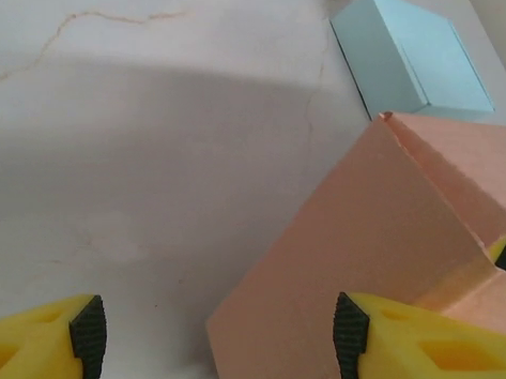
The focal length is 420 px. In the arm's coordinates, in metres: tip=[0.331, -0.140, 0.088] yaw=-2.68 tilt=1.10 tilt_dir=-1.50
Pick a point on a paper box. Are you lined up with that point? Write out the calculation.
Paper box: pixel (399, 226)
Going straight down, the gripper lands at: (94, 346)
Offset right in the picture: about 0.028 m
Offset up in the picture: about 0.017 m
Picture right, in the arm's axes = (cos(yaw), sin(yaw)) = (cos(-2.68), sin(-2.68)) = (-0.895, -0.445)
Picture up, in the arm's axes = (-sin(yaw), cos(yaw)) = (0.445, -0.895)
Move = offset right * picture right + offset up * picture up = 0.028 * (-0.895, -0.445) + 0.017 * (0.445, -0.895) = (-0.017, -0.028) m
Goal = tip + move = (0.331, -0.140) + (-0.017, -0.028) = (0.314, -0.168) m
Length of the move = sqrt((-0.017)^2 + (-0.028)^2) = 0.033 m
Lined up (within 0.02 m)? 0.033 >= 0.02, so no
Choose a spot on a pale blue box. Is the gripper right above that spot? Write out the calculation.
Pale blue box: pixel (411, 65)
Going straight down, the gripper lands at: (94, 346)
Offset right in the picture: about 0.192 m
Offset up in the picture: about 0.193 m
Picture right, in the arm's axes = (cos(yaw), sin(yaw)) = (cos(-2.68), sin(-2.68)) = (-0.895, -0.445)
Picture up, in the arm's axes = (-sin(yaw), cos(yaw)) = (0.445, -0.895)
Move = offset right * picture right + offset up * picture up = 0.192 * (-0.895, -0.445) + 0.193 * (0.445, -0.895) = (-0.086, -0.258) m
Goal = tip + move = (0.331, -0.140) + (-0.086, -0.258) = (0.245, -0.398) m
Length of the move = sqrt((-0.086)^2 + (-0.258)^2) = 0.272 m
Lined up (within 0.02 m)? 0.272 >= 0.02, so no
